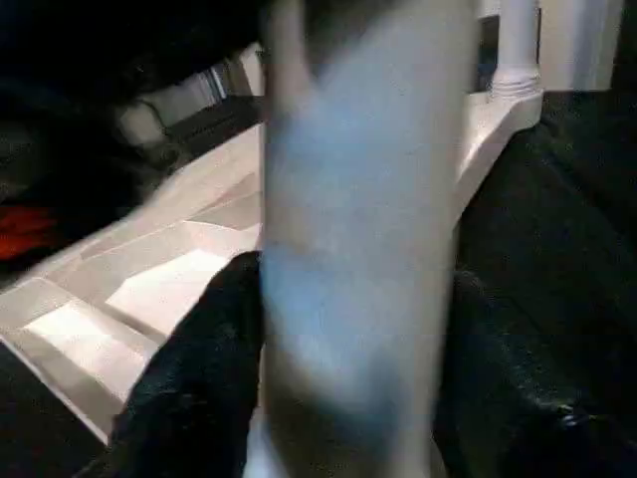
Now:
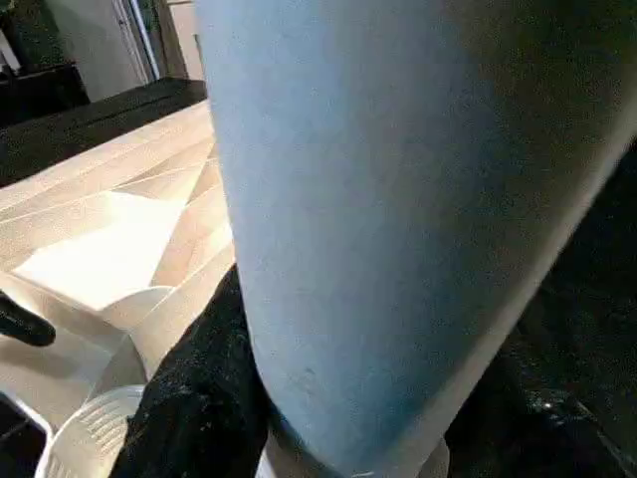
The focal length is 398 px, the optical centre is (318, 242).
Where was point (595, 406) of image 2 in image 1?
out of view
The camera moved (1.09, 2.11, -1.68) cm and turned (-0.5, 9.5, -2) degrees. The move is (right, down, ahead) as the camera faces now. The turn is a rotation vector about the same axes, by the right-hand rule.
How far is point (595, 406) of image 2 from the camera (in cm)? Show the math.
Same point in image 1: out of view, so can't triangulate
Depth by eye ≈ 20.2 cm
